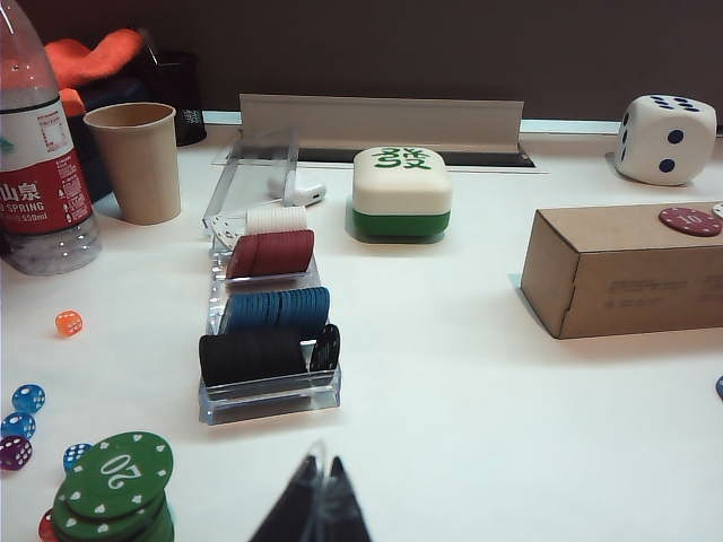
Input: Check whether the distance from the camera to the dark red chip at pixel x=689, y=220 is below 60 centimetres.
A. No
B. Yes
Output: B. Yes
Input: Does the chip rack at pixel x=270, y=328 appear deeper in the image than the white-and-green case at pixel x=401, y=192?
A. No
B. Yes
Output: A. No
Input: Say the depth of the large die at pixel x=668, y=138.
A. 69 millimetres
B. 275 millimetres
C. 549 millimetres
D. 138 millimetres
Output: C. 549 millimetres
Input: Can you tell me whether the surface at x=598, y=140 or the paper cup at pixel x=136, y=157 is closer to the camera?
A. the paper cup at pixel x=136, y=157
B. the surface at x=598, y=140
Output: A. the paper cup at pixel x=136, y=157
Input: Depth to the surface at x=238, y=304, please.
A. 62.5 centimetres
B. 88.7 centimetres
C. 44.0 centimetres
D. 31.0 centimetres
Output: D. 31.0 centimetres
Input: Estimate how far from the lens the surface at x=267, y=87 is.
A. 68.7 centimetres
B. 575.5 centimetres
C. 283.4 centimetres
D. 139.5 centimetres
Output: A. 68.7 centimetres
